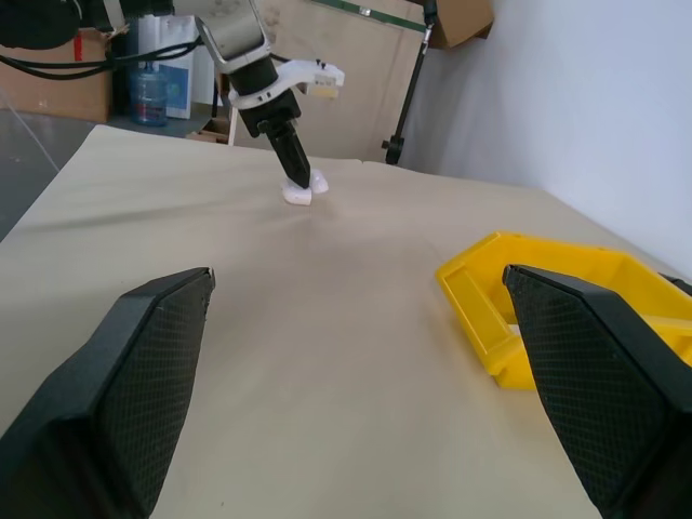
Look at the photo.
the surface at (106, 407) z-depth (m): 0.06
sensor-to-surface at (146, 468) distance (m): 0.07
distance camera to the surface at (167, 347) (m): 0.07
viewer distance to the surface at (610, 342) (m): 0.07
